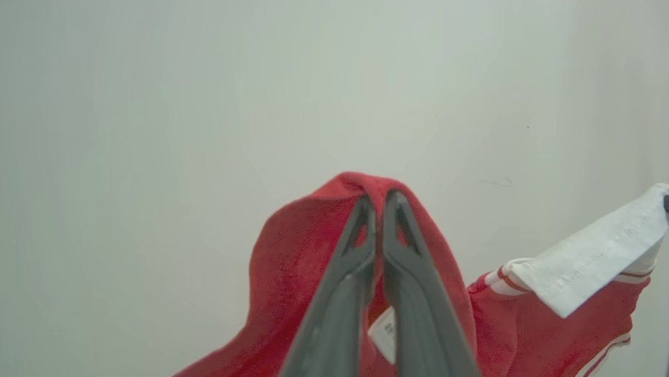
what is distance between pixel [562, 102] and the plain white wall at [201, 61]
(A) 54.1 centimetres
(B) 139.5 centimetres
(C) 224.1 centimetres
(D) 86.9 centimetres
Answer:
A
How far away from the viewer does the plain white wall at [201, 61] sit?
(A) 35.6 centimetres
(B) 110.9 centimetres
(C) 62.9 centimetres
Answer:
A
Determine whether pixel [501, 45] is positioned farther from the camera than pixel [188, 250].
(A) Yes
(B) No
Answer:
A
